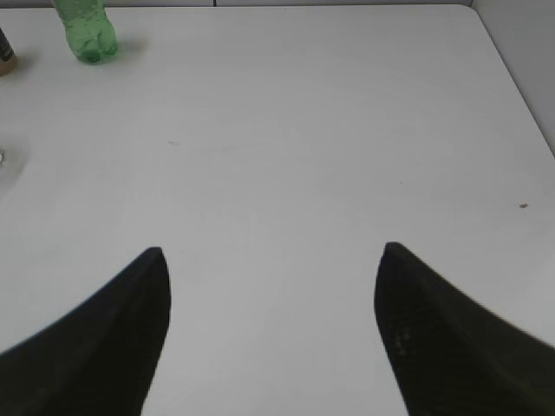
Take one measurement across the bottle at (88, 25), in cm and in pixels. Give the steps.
Actual span ~ 5.4 cm
Edges: (65, 34), (108, 19)
Span in pixels = sqrt((108 - 65)**2 + (34 - 19)**2) = 46 px
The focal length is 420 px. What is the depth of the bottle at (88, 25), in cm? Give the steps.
Distance = focal length * actual span / span in pixels = 420 * 5.4 / 46 = 49.3 cm
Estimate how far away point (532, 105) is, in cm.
49.7
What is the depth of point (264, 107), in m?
0.500
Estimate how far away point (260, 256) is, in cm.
38.2
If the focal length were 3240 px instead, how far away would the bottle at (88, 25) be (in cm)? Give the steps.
Distance = focal length * actual span / span in pixels = 3240 * 5.4 / 46 = 380.3 cm
